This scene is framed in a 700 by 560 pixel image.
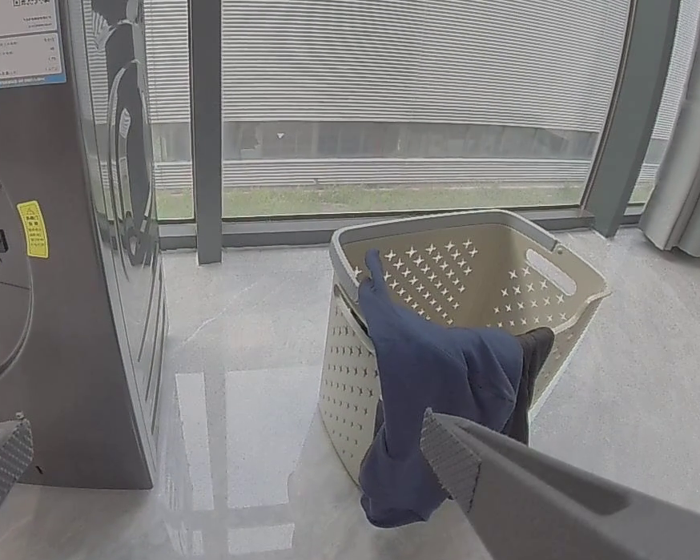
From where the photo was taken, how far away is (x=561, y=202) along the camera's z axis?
1637 mm

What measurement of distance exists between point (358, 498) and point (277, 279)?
58.8cm

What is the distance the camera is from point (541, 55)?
4.031 ft

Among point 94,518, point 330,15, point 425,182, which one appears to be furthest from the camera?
point 425,182

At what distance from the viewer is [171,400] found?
717 mm

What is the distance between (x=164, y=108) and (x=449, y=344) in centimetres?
85.0

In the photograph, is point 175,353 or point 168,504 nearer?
point 168,504

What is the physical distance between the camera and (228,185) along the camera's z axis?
1.131 meters

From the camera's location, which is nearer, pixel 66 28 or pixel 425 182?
pixel 66 28

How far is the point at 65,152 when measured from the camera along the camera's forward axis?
245mm

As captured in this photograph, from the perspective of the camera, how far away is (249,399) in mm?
760

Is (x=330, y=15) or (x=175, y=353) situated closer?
(x=175, y=353)

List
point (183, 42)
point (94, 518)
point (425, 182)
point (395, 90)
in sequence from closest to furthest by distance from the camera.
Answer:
point (94, 518)
point (183, 42)
point (395, 90)
point (425, 182)

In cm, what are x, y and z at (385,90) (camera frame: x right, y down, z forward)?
(12.0, -52.3, 112.1)

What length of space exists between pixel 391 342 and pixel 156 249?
0.450m

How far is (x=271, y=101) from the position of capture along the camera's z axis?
3.381 feet

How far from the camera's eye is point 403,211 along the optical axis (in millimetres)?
1391

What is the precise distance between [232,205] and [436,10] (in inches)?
31.85

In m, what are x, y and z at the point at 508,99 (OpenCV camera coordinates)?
(0.532, -0.549, 1.278)

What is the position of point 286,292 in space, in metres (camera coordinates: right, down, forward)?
(-0.156, 0.031, 1.041)

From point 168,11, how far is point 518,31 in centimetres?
102.5

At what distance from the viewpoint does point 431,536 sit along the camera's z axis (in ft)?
2.024

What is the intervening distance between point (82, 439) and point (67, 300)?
241mm
